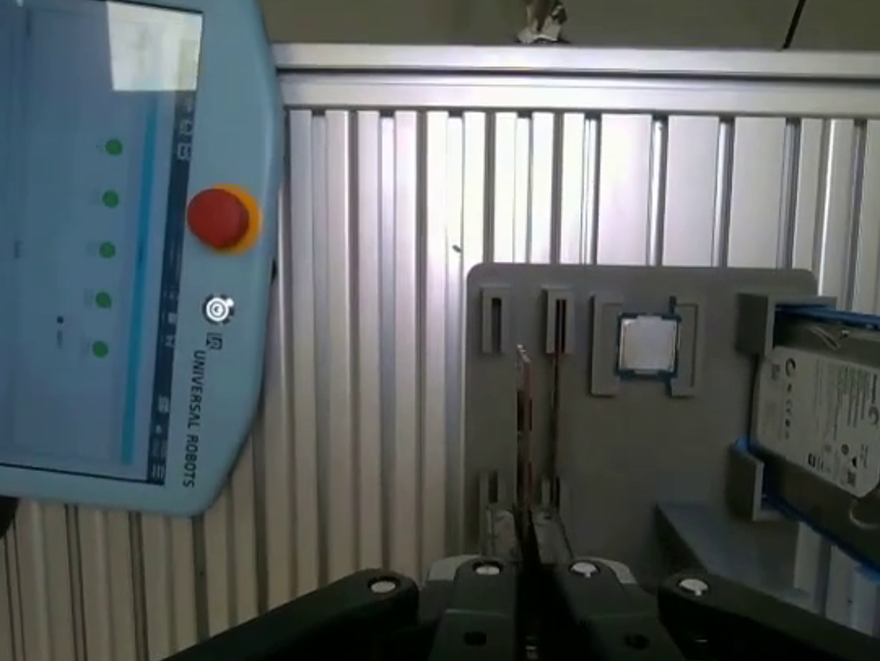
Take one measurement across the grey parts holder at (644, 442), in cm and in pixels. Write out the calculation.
True size: about 18.5 cm
Opposite edges: (635, 570), (642, 267)
Size in the image = sqrt((642 - 635)^2 + (570 - 267)^2) = 303 px
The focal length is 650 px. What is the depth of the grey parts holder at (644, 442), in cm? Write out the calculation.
Depth = focal length * true size / size in the image = 650 * 18.5 / 303 = 39.7 cm
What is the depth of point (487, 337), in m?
0.359
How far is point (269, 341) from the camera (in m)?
0.387
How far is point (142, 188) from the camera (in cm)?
34.6
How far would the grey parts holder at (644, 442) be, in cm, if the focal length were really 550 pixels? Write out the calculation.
Depth = focal length * true size / size in the image = 550 * 18.5 / 303 = 33.6 cm
